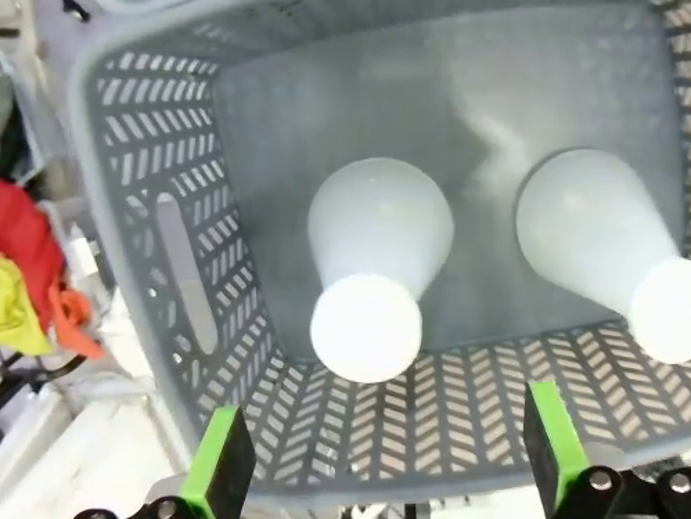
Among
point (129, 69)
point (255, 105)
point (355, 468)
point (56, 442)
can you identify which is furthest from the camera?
point (56, 442)

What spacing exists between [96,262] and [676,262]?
4.348ft

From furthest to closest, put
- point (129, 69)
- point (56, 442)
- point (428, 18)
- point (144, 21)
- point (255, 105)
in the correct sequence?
point (56, 442) → point (255, 105) → point (428, 18) → point (129, 69) → point (144, 21)

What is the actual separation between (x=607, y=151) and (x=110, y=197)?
0.266m

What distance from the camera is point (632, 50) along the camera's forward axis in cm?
24.6

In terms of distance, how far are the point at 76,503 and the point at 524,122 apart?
1304 millimetres

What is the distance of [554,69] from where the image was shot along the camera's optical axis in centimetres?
25.7

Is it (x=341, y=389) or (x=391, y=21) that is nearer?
(x=391, y=21)

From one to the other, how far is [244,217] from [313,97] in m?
0.087

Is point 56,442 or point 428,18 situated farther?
point 56,442

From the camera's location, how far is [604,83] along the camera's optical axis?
0.836 ft

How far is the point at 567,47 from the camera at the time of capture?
0.825 feet

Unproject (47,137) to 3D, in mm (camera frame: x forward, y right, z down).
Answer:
(1210, -831, -345)

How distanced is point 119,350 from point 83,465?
35.3 cm

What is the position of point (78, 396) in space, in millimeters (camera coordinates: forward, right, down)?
(1524, -921, 471)

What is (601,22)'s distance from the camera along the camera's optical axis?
0.243 m

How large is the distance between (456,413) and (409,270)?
10.2cm

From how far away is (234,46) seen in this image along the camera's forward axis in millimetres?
228

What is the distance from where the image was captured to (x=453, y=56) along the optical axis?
0.263 metres

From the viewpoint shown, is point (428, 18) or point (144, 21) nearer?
point (144, 21)

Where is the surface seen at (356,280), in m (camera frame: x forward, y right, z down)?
(0.173, 0.004, 0.007)

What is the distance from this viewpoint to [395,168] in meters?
0.278

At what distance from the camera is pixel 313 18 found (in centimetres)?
21.1
